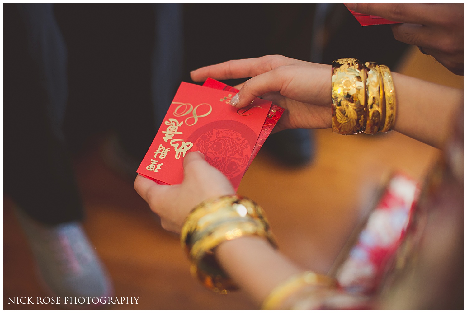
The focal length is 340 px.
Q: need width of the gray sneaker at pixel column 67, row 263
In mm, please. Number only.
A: 108
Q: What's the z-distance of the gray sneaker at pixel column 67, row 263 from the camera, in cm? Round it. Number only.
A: 60
